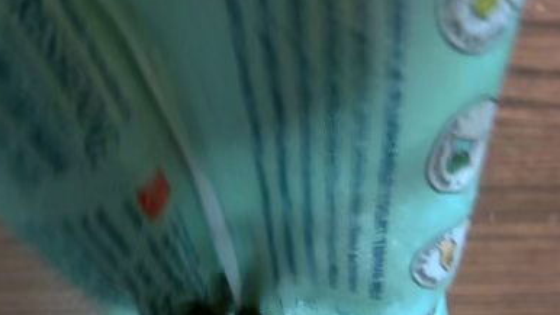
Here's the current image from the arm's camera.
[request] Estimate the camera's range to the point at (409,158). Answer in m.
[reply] Somewhere near 0.094 meters.
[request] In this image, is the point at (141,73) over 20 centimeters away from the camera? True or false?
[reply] false
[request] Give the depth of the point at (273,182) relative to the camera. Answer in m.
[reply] About 0.092 meters from the camera.
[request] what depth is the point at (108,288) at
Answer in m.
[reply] 0.101 meters.
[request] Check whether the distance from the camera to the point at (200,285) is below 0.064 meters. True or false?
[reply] false
